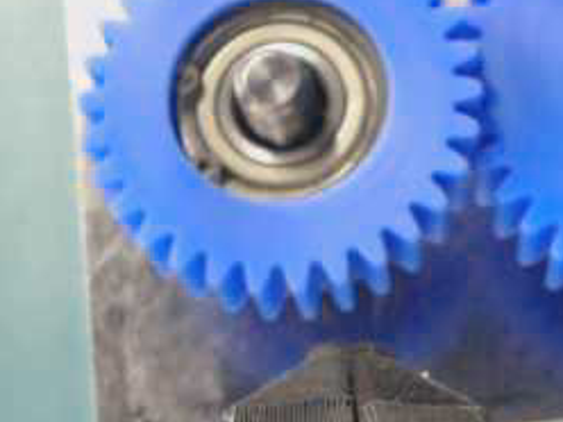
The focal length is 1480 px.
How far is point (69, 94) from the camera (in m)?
0.311
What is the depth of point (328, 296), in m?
0.271
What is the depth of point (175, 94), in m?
0.233
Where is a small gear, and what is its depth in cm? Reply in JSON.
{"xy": [284, 130], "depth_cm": 22.8}
